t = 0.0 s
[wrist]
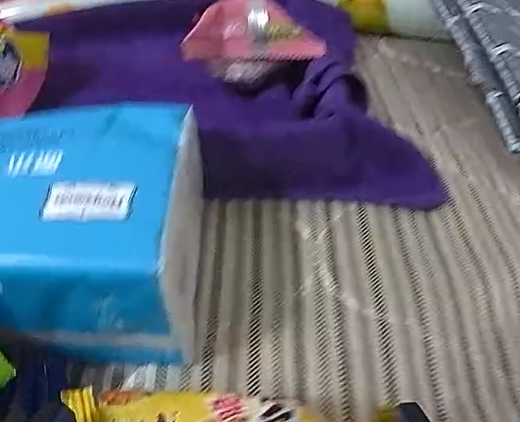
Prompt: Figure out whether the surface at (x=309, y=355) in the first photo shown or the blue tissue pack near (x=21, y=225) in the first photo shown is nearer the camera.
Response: blue tissue pack near (x=21, y=225) in the first photo shown

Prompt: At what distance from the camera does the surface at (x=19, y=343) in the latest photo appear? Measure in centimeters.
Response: 14.4

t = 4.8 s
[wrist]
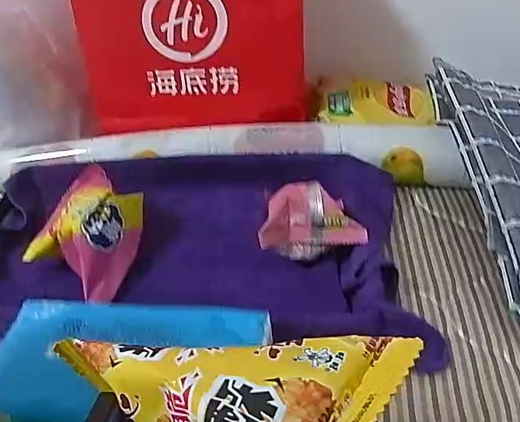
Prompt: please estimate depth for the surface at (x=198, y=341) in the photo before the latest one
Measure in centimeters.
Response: 16.6

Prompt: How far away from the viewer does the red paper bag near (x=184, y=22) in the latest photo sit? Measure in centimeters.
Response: 43.6

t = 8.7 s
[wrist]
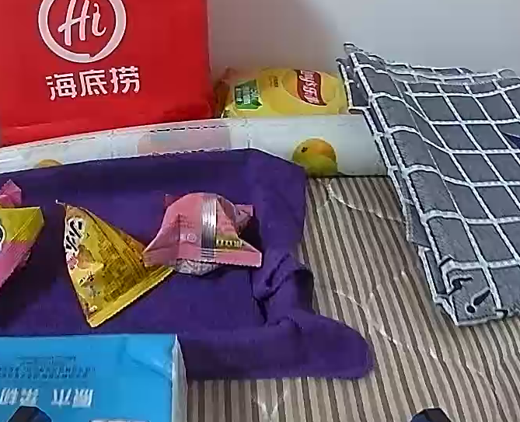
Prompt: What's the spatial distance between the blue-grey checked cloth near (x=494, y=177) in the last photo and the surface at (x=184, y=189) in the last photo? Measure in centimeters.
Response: 28.0

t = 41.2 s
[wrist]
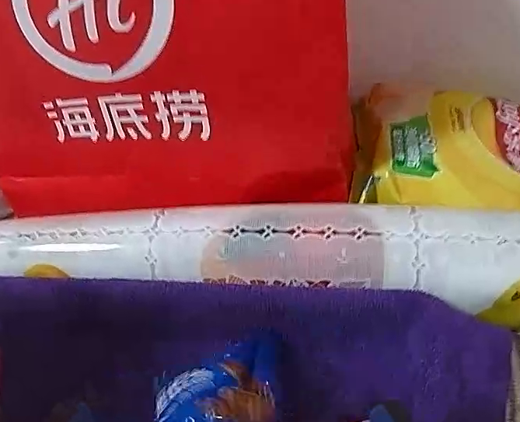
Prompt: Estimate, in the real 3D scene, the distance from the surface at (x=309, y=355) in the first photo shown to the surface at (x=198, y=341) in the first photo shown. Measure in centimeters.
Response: 4.0

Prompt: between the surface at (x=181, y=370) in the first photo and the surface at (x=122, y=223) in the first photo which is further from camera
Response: surface at (x=181, y=370) in the first photo

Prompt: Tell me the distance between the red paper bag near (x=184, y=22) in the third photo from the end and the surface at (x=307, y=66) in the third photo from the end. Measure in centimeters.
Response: 18.3

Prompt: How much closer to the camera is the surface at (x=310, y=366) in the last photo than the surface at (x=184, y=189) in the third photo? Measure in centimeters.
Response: 21.3

